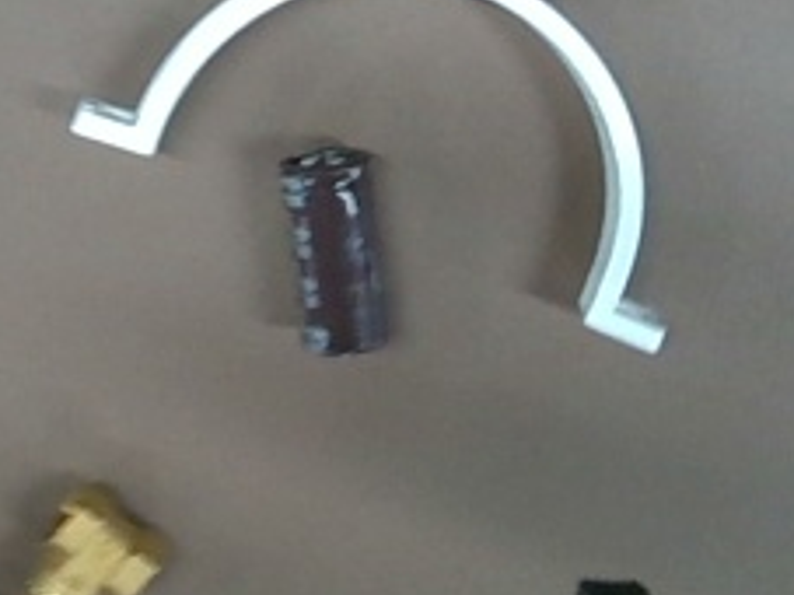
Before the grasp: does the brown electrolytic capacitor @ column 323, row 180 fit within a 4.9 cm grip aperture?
yes
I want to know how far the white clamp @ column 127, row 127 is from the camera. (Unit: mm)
about 415 mm
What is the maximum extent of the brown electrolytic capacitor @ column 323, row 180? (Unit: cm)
about 6.7 cm
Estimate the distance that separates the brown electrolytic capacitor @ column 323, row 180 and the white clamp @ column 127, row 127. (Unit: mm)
about 63 mm
